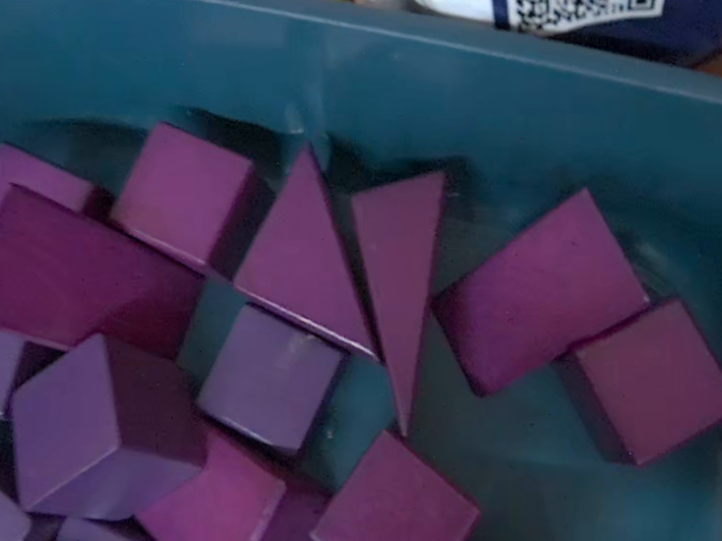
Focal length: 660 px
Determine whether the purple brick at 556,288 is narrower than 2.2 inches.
yep
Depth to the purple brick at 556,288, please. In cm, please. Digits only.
16.4
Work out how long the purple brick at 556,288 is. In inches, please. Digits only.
1.9
